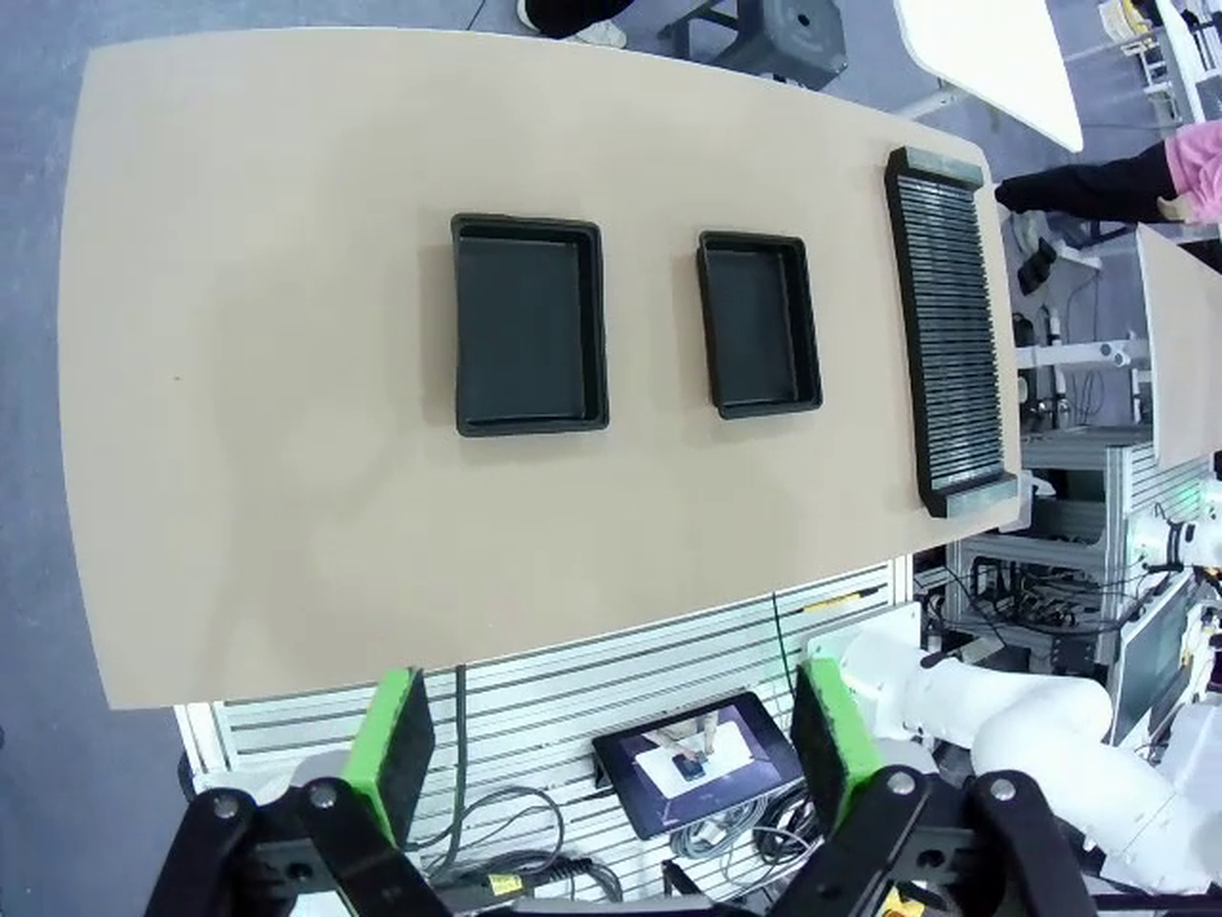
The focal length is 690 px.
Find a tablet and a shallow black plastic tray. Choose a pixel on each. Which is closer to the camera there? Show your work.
Tablet: at (680, 768), depth ≈ 78.6 cm
Shallow black plastic tray: at (531, 352), depth ≈ 61.3 cm
Depths: 61.3 < 78.6
Closer to the camera: shallow black plastic tray
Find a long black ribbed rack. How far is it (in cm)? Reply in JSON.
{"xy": [944, 287], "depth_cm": 82.6}
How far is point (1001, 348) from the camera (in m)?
0.917
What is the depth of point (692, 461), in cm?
69.1
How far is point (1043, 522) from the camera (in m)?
2.074
